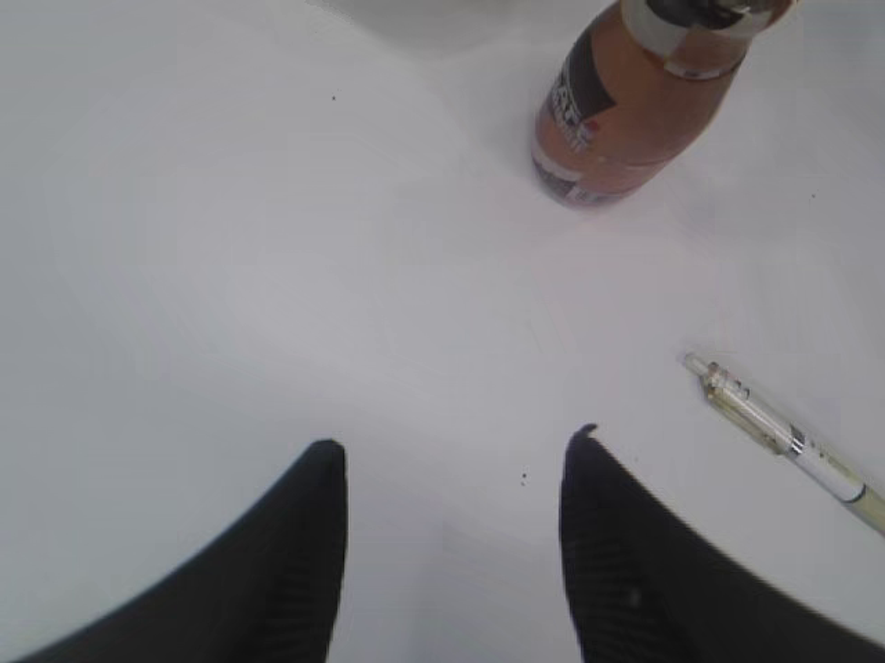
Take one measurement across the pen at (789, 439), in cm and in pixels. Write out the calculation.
True size ≈ 1.5 cm
Endpoints: (777, 455), (798, 428)
Size in the image = √((798 − 777)² + (455 − 428)²) = 34 px
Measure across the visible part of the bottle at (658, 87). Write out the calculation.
True size ≈ 5.3 cm
Endpoints: (582, 35), (708, 122)
Size in the image = √((708 − 582)² + (122 − 35)²) = 153 px
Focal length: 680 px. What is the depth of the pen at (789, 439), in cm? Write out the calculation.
Distance = focal length × true size ÷ size in the image = 680 × 1.5 ÷ 34 = 30.0 cm
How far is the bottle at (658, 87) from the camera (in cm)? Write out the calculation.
Distance = focal length × true size ÷ size in the image = 680 × 5.3 ÷ 153 = 23.6 cm
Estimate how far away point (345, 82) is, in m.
0.313
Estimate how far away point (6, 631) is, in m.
0.263
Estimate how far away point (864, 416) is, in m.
0.314
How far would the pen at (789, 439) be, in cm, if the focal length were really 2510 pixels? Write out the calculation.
Distance = focal length × true size ÷ size in the image = 2510 × 1.5 ÷ 34 = 110.7 cm
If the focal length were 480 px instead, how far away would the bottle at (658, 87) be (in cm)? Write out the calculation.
Distance = focal length × true size ÷ size in the image = 480 × 5.3 ÷ 153 = 16.6 cm
